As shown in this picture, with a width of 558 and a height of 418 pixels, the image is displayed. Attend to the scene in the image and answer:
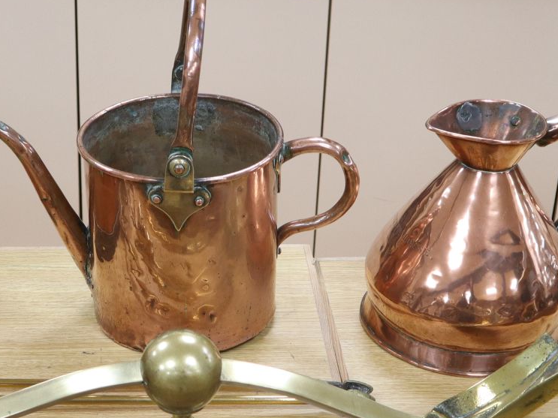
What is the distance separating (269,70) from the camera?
2.38 m

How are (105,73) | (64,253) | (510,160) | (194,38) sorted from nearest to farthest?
(194,38)
(510,160)
(64,253)
(105,73)

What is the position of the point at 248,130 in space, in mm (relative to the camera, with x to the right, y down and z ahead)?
(-30, -76, 1127)

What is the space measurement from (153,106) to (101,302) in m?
0.20

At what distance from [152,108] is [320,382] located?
41 cm

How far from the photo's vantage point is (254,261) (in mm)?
1075

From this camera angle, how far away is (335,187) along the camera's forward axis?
256 centimetres

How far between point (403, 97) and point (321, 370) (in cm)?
138

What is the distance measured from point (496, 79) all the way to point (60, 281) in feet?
4.56

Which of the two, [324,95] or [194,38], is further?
[324,95]

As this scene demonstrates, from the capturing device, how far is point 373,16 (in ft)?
7.61

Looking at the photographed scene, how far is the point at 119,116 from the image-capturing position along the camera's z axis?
1114mm

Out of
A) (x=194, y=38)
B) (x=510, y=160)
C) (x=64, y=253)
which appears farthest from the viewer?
(x=64, y=253)

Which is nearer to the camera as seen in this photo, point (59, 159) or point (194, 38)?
point (194, 38)

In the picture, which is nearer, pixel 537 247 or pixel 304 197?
pixel 537 247

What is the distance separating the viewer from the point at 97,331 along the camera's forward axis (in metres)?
1.16

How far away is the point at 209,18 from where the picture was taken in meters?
2.30

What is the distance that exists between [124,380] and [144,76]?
1655mm

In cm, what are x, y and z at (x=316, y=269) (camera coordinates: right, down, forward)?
(4, 7, 130)

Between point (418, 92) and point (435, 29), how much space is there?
140mm

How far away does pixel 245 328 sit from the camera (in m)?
1.12

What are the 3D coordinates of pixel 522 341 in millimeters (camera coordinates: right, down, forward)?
(226, 123, 1094)

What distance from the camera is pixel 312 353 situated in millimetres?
1140
